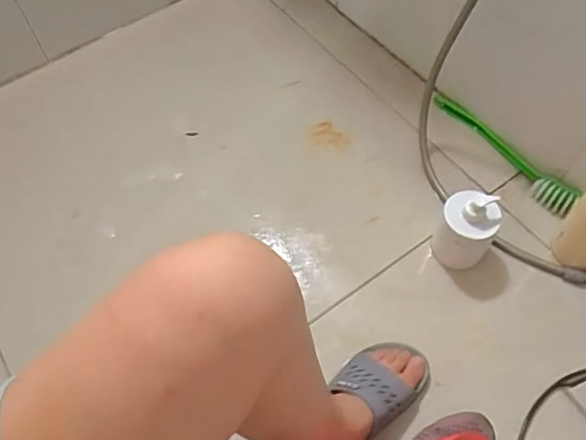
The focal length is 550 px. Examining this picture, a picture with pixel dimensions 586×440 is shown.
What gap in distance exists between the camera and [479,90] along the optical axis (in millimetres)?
996

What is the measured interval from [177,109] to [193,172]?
0.145 m

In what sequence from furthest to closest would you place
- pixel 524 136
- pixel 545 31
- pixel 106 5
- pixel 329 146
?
pixel 106 5 > pixel 329 146 > pixel 524 136 > pixel 545 31

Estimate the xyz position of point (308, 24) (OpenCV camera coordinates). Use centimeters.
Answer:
(3.5, -43.6, 122.5)

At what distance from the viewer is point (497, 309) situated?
0.875m

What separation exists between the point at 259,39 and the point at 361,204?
1.554 ft

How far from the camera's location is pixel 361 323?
871mm

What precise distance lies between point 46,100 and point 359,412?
0.818 meters

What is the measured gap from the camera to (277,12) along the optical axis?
1.215 meters

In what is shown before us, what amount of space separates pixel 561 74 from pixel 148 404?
790 mm

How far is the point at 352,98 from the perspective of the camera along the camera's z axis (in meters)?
1.149

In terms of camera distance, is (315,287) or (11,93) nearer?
(315,287)

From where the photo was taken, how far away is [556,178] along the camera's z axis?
944 mm

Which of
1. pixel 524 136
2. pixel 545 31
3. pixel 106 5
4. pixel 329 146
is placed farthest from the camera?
pixel 106 5

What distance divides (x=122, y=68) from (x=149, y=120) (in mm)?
153

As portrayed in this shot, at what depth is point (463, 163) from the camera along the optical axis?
3.305 feet

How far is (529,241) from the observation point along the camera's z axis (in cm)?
93.2

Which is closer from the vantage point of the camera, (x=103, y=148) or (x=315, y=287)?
(x=315, y=287)

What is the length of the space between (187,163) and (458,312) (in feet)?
1.747

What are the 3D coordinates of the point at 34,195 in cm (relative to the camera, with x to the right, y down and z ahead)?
(-46.8, -4.5, 99.4)

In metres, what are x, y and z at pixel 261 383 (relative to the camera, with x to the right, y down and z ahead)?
(-0.024, 0.123, 0.423)

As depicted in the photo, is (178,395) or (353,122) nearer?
(178,395)

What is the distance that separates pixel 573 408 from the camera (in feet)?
2.604
